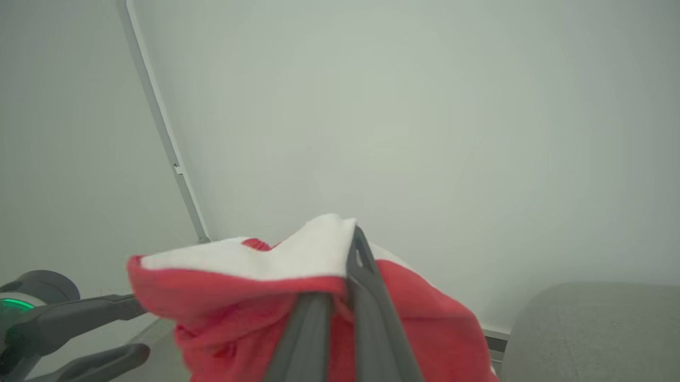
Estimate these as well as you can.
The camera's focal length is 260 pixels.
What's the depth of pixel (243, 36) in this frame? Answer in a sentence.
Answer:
The scene depth at pixel (243, 36) is 23.1 inches.
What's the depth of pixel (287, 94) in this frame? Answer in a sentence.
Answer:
The scene depth at pixel (287, 94) is 23.8 inches.
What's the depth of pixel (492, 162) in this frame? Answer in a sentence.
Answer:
The scene depth at pixel (492, 162) is 18.8 inches.
